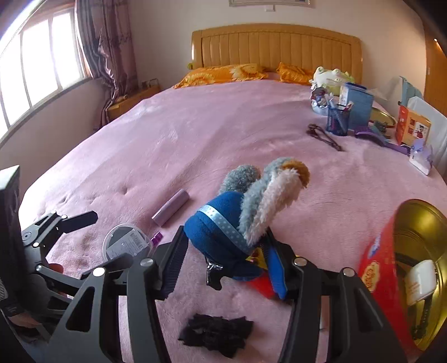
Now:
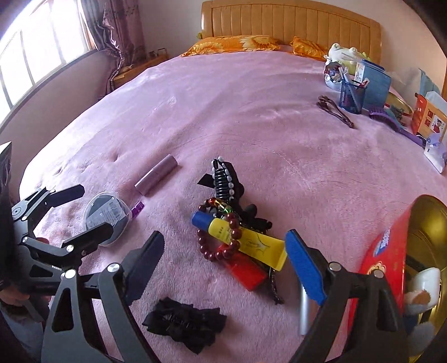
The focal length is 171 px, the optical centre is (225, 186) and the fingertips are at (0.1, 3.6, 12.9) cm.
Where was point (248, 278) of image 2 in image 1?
[266, 289]
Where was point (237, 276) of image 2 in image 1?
[256, 288]
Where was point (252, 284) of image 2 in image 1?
[271, 292]
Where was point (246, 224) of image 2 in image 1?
[261, 245]
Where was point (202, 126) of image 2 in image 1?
[207, 160]
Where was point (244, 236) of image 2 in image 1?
[261, 254]
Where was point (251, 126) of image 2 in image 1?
[252, 159]
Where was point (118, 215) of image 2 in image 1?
[140, 245]
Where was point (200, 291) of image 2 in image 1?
[226, 305]
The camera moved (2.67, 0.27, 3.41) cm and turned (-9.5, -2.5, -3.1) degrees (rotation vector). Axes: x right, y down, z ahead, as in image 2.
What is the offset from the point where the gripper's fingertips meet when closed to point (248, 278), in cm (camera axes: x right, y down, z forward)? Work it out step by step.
In image 1: (266, 289)
Lens distortion: too large to triangulate
Depth by eye ≈ 13.7 cm
Right of the camera ≈ 2.0 cm
Down from the camera ≈ 8.3 cm
From the fingertips = (right, down, depth) − fingertips = (2.0, 8.3, 13.7) − (0.1, 3.6, 12.9) = (1.9, 4.7, 0.8) cm
Between the fingers? no
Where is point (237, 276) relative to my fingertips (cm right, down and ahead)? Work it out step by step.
In image 1: (256, 288)
Lens distortion: too large to triangulate
Depth by eye ≈ 14.2 cm
Right of the camera ≈ 1.1 cm
Down from the camera ≈ 8.3 cm
From the fingertips = (right, down, depth) − fingertips = (1.1, 8.3, 14.2) − (0.1, 3.6, 12.9) = (1.0, 4.7, 1.3) cm
Between the fingers? no
